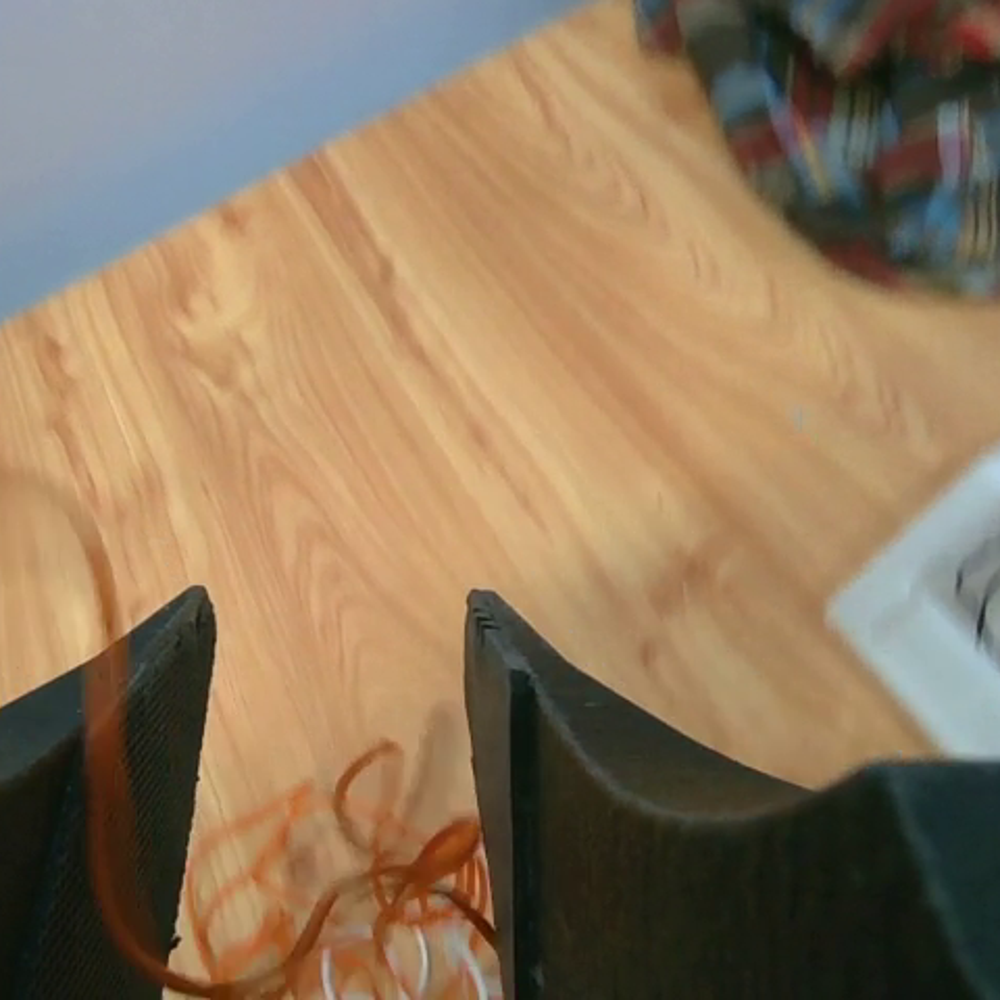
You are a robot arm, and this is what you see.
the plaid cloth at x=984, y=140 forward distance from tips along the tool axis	253 millimetres.
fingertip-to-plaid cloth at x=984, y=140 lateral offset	Right: 245 millimetres.
